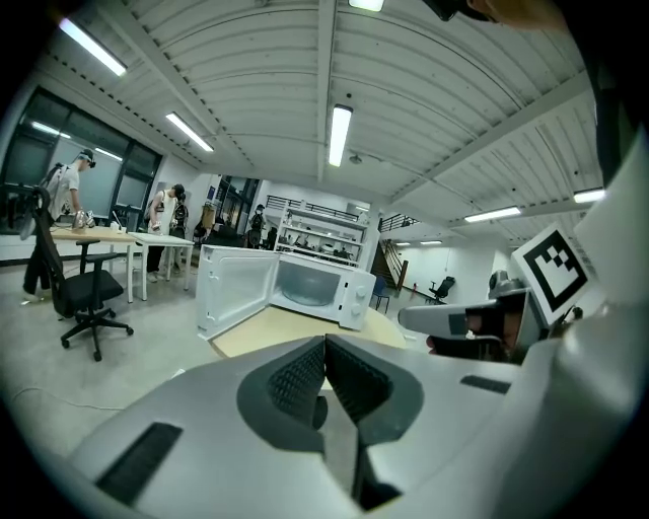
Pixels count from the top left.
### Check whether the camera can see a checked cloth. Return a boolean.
False

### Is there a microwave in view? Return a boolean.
True

